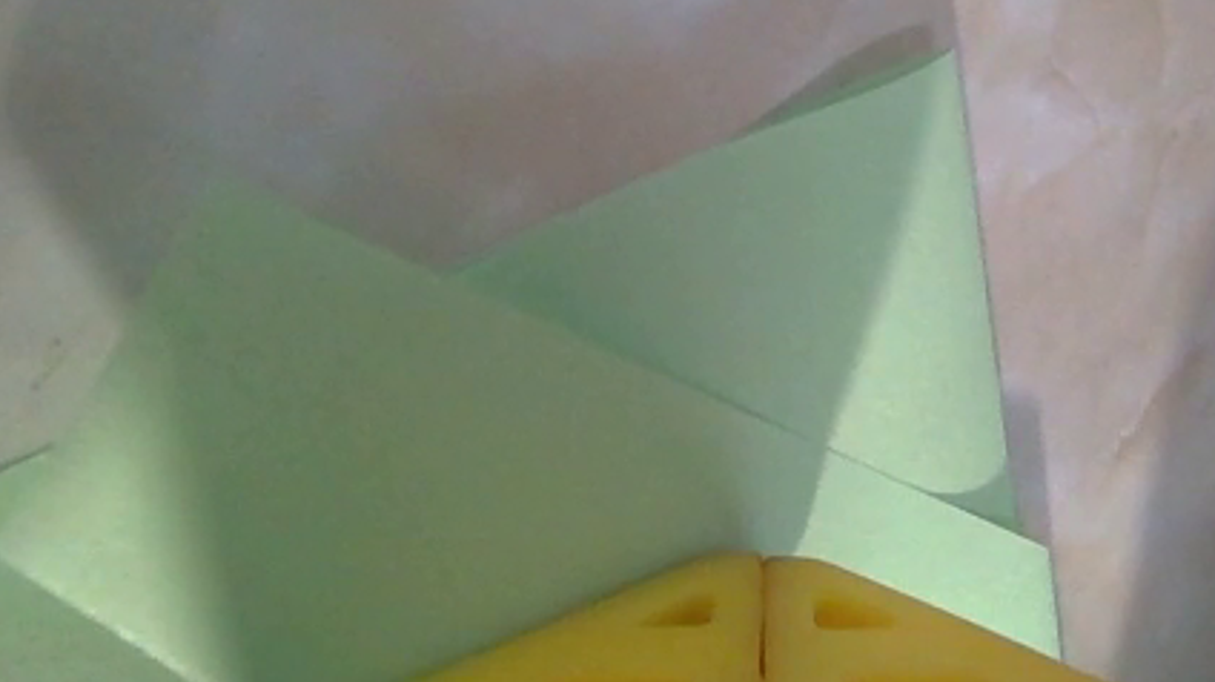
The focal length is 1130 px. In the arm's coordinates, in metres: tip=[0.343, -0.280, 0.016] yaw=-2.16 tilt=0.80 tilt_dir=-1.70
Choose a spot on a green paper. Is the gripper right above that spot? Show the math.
Green paper: pixel (792, 267)
Where the gripper would land: (743, 606)
Error right in the image ≈ 0.004 m
Error up in the image ≈ 0.029 m
Image right, in the arm's axes = (cos(yaw), sin(yaw)) = (cos(-2.16), sin(-2.16)) = (-0.556, -0.831)
Image up, in the arm's axes = (-sin(yaw), cos(yaw)) = (0.831, -0.556)
Move = error right × image right + error up × image up = 0.004 × (-0.556, -0.831) + 0.029 × (0.831, -0.556) = (0.022, -0.019) m
New position = tip + move = (0.343, -0.280) + (0.022, -0.019) = (0.365, -0.299) m
Length of the move = √(0.022² + (-0.019)²) = 0.029 m
Lined up (within 0.02 m)? 0.029 ≥ 0.02, so no
